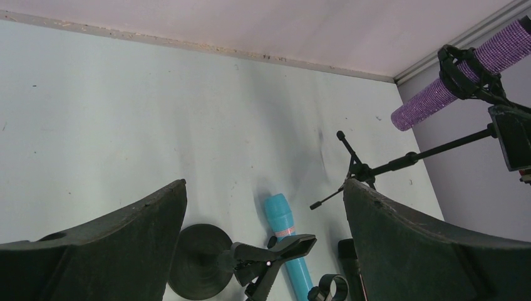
What's the distance from the claw tips to the light-blue microphone at (279, 214)? About 33.1 cm straight-line.
What's the distance from the claw tips to the purple microphone at (508, 47)? About 34.6 cm straight-line.
